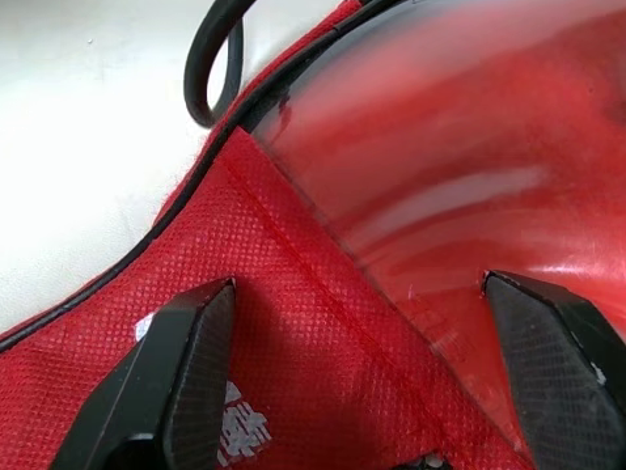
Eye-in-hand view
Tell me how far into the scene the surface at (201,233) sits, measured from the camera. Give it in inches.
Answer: 4.5
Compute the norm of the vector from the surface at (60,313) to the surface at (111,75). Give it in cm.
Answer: 7.9
